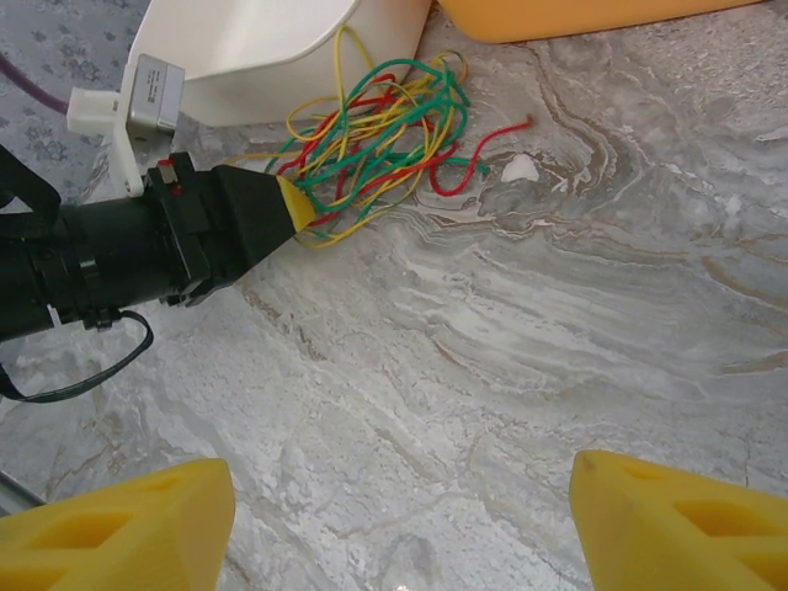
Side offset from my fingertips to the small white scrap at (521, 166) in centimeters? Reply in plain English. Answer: That's 7.1 cm to the right.
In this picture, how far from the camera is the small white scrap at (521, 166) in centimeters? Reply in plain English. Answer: Close to 27.1 cm.
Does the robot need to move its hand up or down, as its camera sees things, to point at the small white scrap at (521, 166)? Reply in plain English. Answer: That's a move up.
